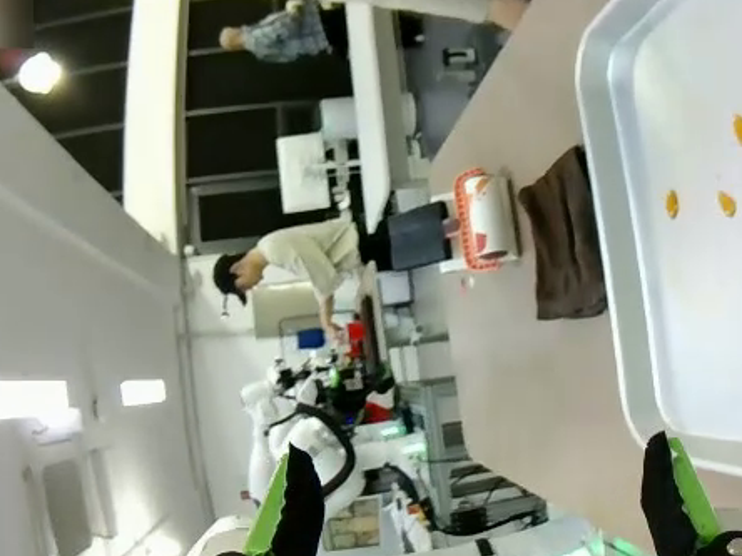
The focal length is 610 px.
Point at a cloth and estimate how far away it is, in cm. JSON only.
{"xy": [559, 204], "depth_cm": 62.7}
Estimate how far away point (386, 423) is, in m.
2.831
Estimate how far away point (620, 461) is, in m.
0.572
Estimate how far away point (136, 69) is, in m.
4.972
